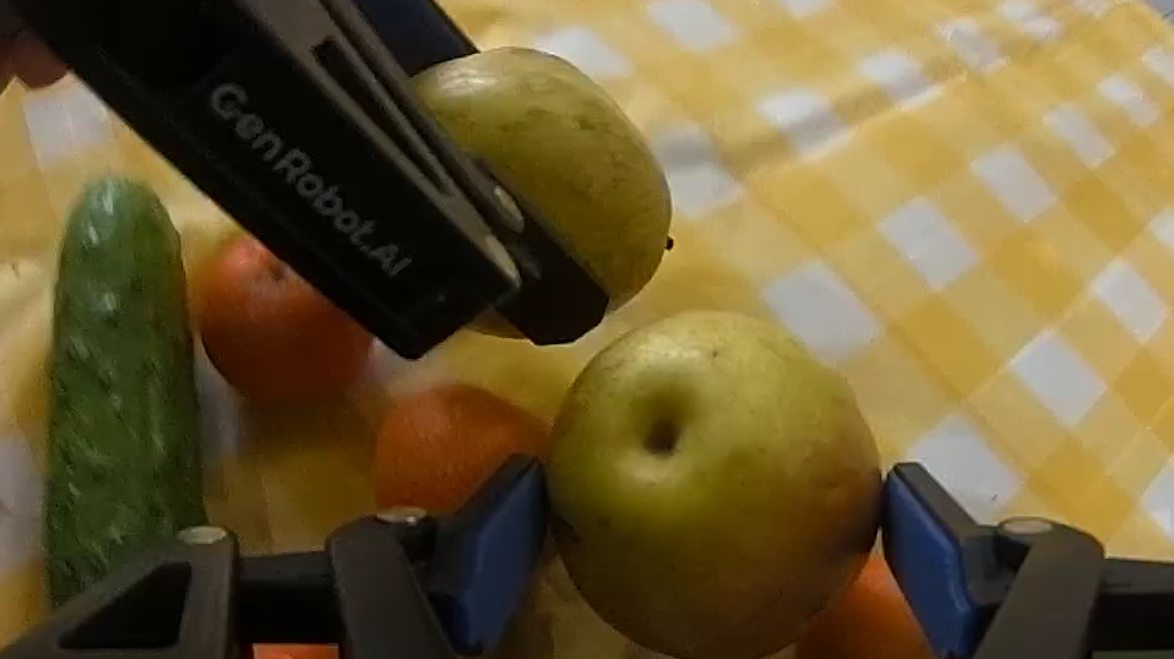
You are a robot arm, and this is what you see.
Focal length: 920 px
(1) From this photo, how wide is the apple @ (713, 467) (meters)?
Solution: approximately 0.050 m
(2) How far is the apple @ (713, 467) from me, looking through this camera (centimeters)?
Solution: approximately 12.3 cm
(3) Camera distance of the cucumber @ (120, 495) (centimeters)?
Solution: approximately 15.1 cm
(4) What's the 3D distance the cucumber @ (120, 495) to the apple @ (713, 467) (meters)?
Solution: approximately 0.124 m
